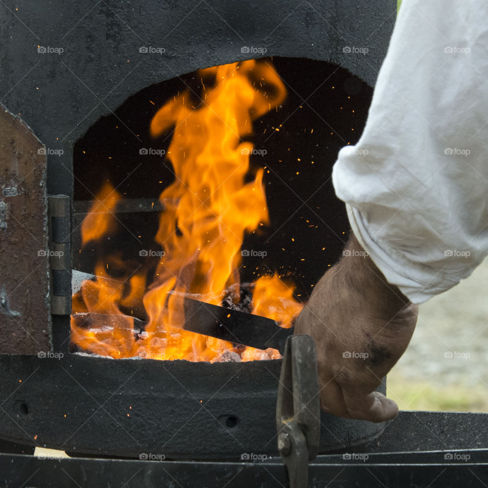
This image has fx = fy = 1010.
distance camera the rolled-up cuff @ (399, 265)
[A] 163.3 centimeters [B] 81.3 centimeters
[B] 81.3 centimeters
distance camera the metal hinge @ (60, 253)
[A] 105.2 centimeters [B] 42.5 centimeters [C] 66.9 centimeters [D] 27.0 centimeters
[A] 105.2 centimeters
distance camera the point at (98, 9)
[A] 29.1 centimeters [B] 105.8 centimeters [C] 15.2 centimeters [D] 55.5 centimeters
[B] 105.8 centimeters
